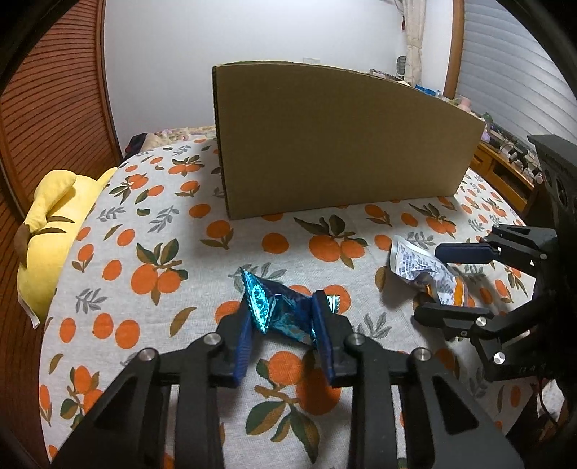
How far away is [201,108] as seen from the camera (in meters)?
1.629

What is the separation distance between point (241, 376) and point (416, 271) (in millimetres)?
127

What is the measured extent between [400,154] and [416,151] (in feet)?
0.070

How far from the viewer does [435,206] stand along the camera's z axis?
0.227m

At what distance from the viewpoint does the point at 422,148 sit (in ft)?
0.569

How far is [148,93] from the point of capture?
4.359 ft

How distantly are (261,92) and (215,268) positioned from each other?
121mm

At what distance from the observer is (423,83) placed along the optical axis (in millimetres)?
1419

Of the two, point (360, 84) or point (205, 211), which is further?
point (205, 211)

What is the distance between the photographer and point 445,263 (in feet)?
0.518

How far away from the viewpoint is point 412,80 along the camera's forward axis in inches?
55.45

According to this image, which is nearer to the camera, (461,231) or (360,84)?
(360,84)

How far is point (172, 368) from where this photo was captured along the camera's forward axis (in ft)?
0.198

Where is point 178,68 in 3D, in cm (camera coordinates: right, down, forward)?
(-91.0, -143.7, 127.3)

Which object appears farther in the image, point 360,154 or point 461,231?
point 461,231

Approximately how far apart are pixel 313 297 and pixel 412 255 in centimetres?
9.1

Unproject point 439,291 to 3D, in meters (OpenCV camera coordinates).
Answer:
(0.108, 0.037, 0.126)

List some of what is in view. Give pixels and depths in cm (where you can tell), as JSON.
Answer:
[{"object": "shiny blue snack wrapper", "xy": [280, 310], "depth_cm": 10.8}, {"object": "yellow plush toy", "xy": [51, 231]}, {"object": "pouch", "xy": [426, 274], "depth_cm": 12.9}, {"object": "tall brown cardboard box", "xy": [343, 144], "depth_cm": 15.6}]
